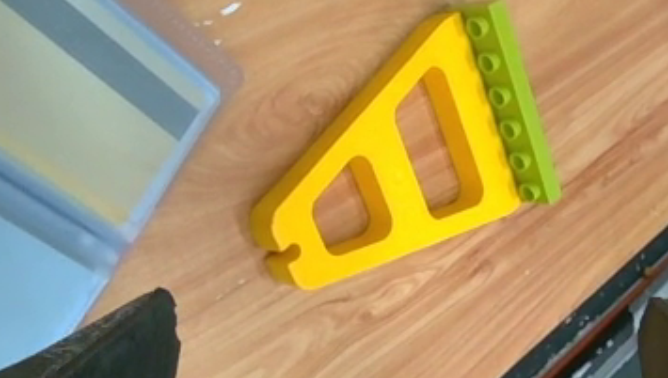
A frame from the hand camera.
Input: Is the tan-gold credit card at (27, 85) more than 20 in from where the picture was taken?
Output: No
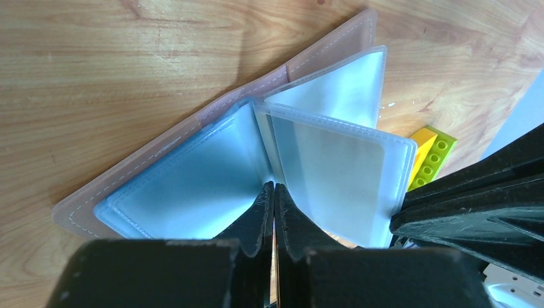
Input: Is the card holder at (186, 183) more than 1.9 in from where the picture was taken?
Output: Yes
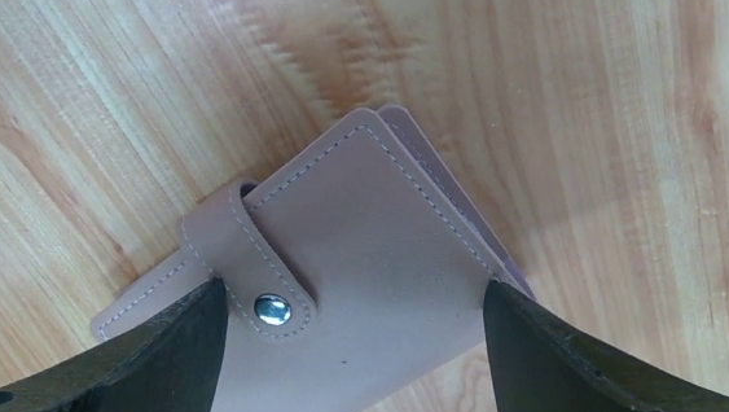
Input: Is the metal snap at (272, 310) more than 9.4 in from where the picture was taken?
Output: No
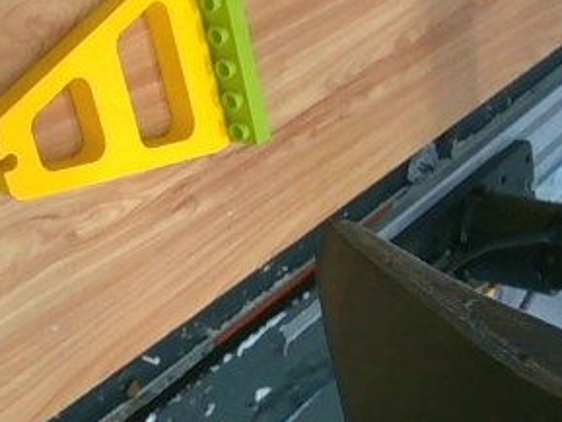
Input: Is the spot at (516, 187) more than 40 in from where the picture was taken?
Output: No
